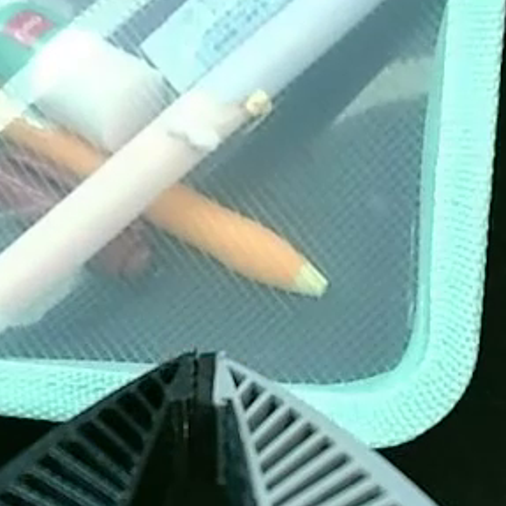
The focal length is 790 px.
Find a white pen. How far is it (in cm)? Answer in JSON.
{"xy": [30, 272], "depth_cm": 17.9}
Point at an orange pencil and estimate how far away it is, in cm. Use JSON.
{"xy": [207, 224], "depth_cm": 18.5}
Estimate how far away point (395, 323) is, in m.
0.171
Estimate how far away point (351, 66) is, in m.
0.189
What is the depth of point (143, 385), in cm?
12.3
